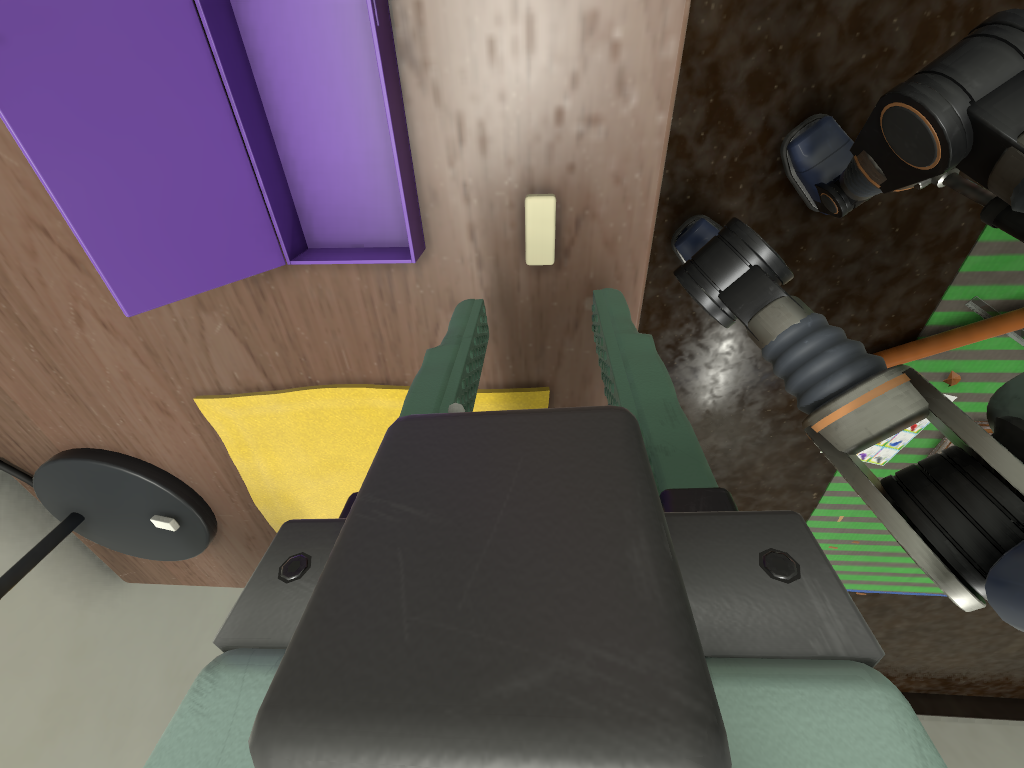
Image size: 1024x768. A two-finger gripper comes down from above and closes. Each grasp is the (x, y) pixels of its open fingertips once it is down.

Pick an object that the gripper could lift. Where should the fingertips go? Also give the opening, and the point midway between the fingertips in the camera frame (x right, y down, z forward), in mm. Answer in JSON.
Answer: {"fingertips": [[506, 228], [573, 227]], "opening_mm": 36, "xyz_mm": [15, -84, 225]}

